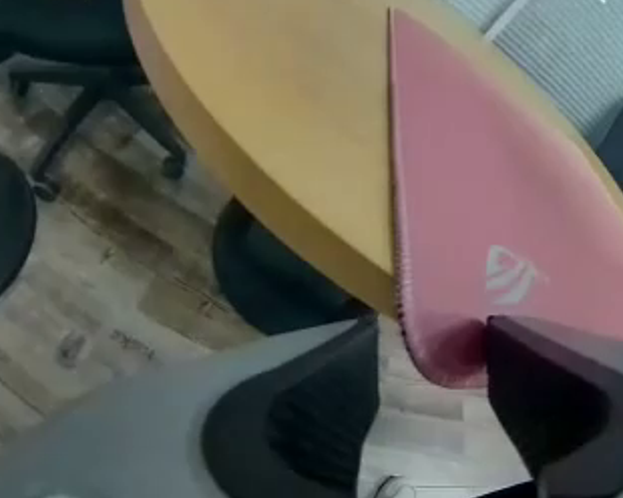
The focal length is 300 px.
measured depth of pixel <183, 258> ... 1002 millimeters
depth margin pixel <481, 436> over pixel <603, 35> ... 440 millimeters
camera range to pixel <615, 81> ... 586 millimeters
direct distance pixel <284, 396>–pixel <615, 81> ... 1300 millimeters
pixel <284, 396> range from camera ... 70 millimeters
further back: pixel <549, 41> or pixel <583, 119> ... Pixel <583, 119>
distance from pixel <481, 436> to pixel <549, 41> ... 1428 millimeters
